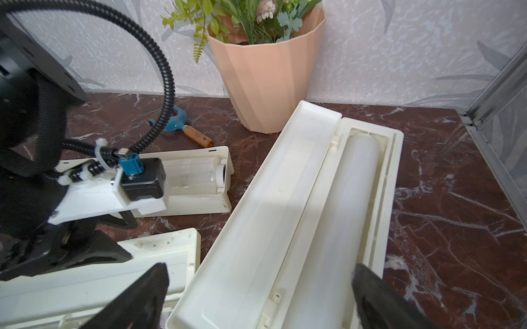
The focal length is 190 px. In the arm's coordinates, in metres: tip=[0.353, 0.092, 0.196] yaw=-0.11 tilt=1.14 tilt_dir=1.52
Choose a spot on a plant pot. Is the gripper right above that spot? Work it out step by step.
Plant pot: at (266, 72)
Spot straight below the gripper: (272, 297)
Offset right in the picture ≈ 0.005 m, ignoring height (the point only appears left of the landing spot because of the viewpoint)
Offset up in the picture ≈ 0.265 m
Picture right, in the arm's axes = (cos(yaw), sin(yaw)) = (cos(-0.11), sin(-0.11)) = (0.994, -0.110)
Picture up, in the arm's axes = (-sin(yaw), cos(yaw)) = (0.110, 0.994)
Move = offset right * picture right + offset up * picture up = 0.005 * (0.994, -0.110) + 0.265 * (0.110, 0.994) = (0.034, 0.263) m
Target = tip + move = (0.353, 0.092) + (0.034, 0.263) = (0.387, 0.355) m
Distance to move = sqrt(0.034^2 + 0.263^2) = 0.265 m
Lined up (within 0.02 m)? 0.265 >= 0.02, so no
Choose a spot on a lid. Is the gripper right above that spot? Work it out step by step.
Lid: at (63, 297)
Spot straight below the gripper: (272, 297)
Offset right in the picture ≈ -0.309 m
Offset up in the picture ≈ 0.005 m
Picture right, in the arm's axes = (cos(yaw), sin(yaw)) = (cos(-0.11), sin(-0.11)) = (0.994, -0.110)
Picture up, in the arm's axes = (-sin(yaw), cos(yaw)) = (0.110, 0.994)
Move = offset right * picture right + offset up * picture up = -0.309 * (0.994, -0.110) + 0.005 * (0.110, 0.994) = (-0.307, 0.039) m
Target = tip + move = (0.353, 0.092) + (-0.307, 0.039) = (0.046, 0.131) m
Distance to move = sqrt((-0.307)^2 + 0.039^2) = 0.309 m
Lined up (within 0.02 m)? 0.309 >= 0.02, so no
